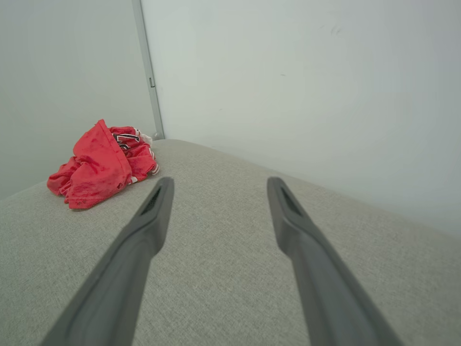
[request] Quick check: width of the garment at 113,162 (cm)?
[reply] 20 cm, roughly.
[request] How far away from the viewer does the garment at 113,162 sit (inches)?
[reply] Looks like 16 in.
